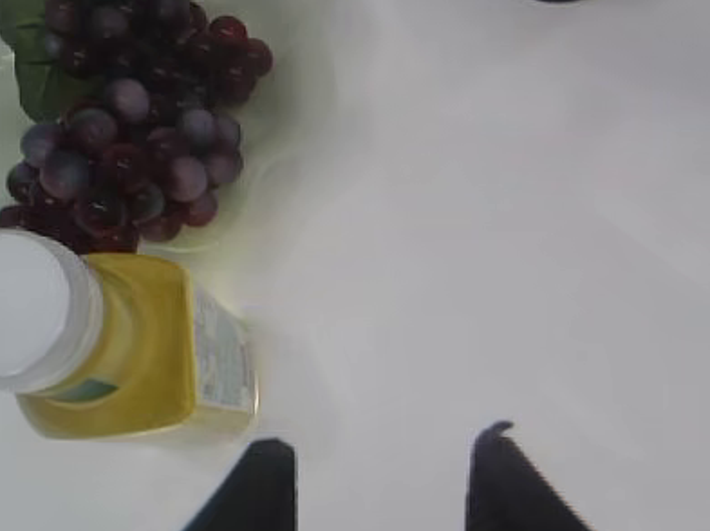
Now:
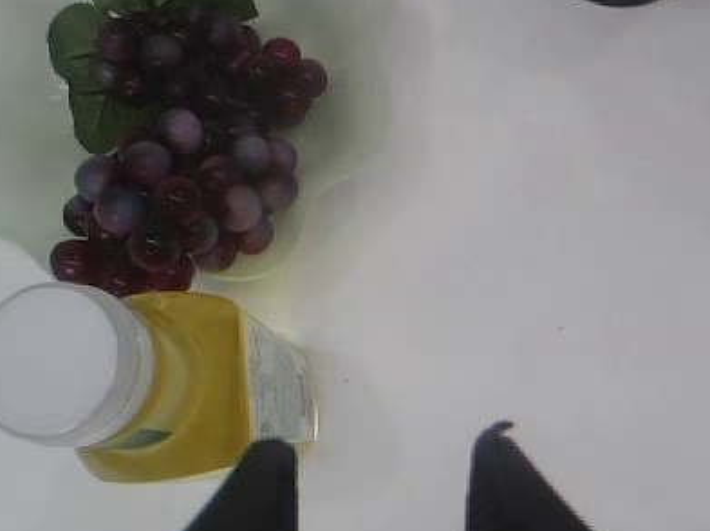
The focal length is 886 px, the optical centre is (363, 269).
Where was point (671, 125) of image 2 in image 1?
[599, 115]
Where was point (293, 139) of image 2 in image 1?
[238, 116]
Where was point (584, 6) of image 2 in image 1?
[521, 0]
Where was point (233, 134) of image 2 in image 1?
[180, 107]
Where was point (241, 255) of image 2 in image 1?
[185, 227]
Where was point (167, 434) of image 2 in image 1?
[113, 388]
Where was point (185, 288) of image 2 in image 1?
[131, 251]
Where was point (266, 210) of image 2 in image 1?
[211, 183]
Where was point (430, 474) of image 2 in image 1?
[366, 443]
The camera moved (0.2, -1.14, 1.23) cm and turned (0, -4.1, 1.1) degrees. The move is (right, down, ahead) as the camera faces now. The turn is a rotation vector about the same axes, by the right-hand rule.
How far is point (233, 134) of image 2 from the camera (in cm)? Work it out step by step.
Same point in image 1: (180, 107)
Lens distortion: small
With the camera's turn undone = (180, 107) rotated by (0, 4.1, -1.1) degrees = (242, 112)
Parallax in y = 112 - 134 = -22 px
Pixels from centre = 112 - 269 = -157 px
Depth = (focal length * move down - pixels from centre * move ahead) / parallax = (886 * (-1.14) - (-157) * 1.23) / (-22) = (-1010.04 - (-193.11)) / (-22) = -816.93 / (-22) = 37.1 cm
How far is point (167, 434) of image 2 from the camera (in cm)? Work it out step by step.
Same point in image 1: (113, 388)
Lens distortion: small
With the camera's turn undone = (113, 388) rotated by (0, 4.1, -1.1) degrees = (182, 390)
Parallax in y = 390 - 434 = -44 px
Pixels from centre = 390 - 269 = 121 px
Depth = (focal length * move down - pixels from centre * move ahead) / parallax = (886 * (-1.14) - 121 * 1.23) / (-44) = (-1010.04 - 148.83) / (-44) = -1158.87 / (-44) = 26.3 cm
